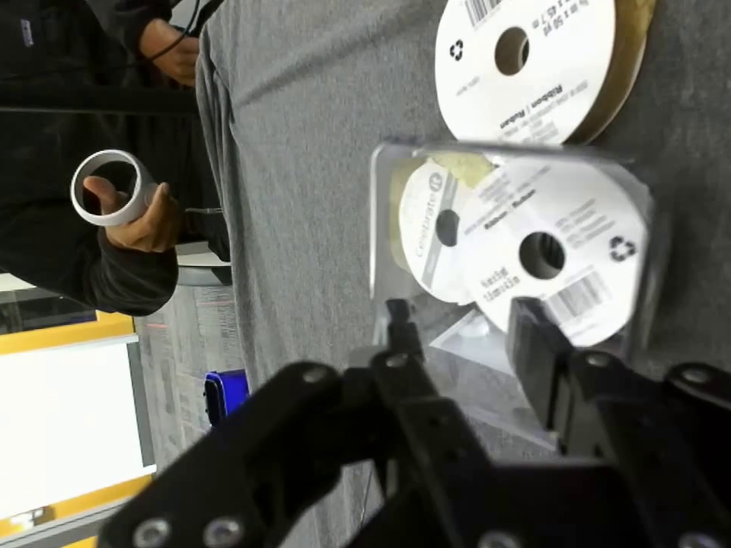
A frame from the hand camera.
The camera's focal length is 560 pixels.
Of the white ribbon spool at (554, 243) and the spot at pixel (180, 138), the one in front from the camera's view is the white ribbon spool at (554, 243).
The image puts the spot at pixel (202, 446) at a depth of 0.097 metres.
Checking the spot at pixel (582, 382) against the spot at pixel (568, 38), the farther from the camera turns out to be the spot at pixel (568, 38).
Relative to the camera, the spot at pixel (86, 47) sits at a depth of 0.942 metres.
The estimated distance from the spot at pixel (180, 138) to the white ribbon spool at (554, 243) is 0.947 metres.
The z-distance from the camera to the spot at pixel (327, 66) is 0.427 metres.
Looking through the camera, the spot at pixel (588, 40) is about 0.226 metres away.
